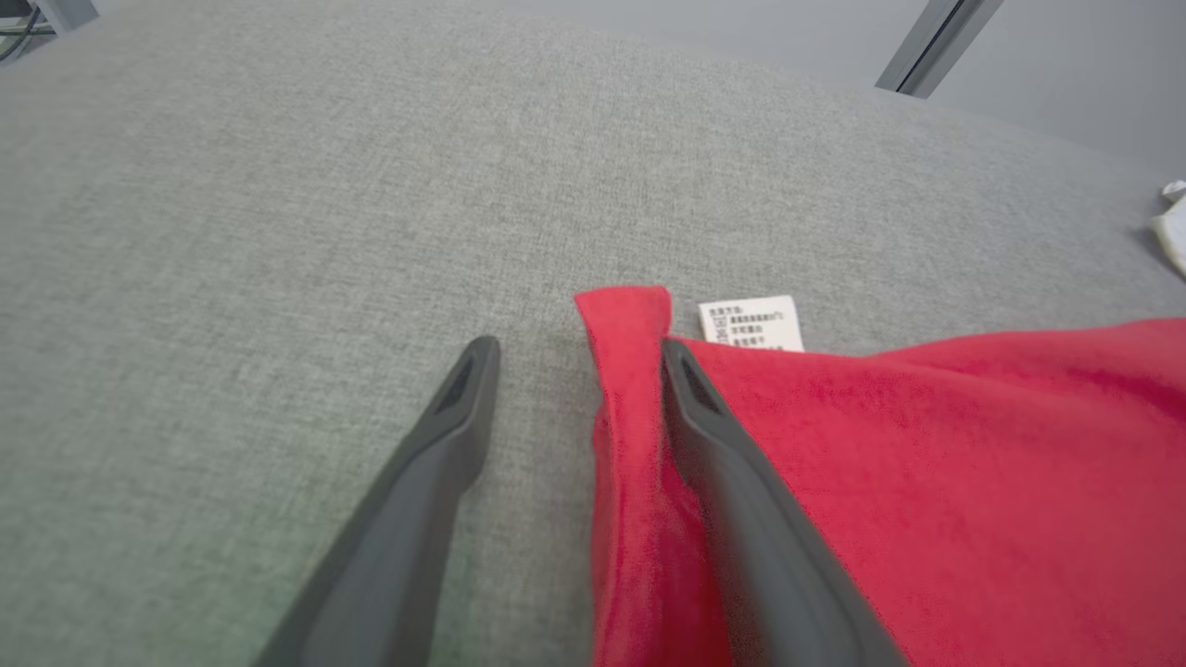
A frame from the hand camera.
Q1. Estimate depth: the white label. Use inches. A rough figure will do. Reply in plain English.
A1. The white label is at a depth of 5 inches.

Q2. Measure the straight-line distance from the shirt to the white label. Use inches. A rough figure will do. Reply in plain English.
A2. As the crow flies, the shirt to the white label is 2 inches.

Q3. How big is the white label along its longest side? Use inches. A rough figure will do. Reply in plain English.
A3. From one end to the other, the white label is roughly 1 inch.

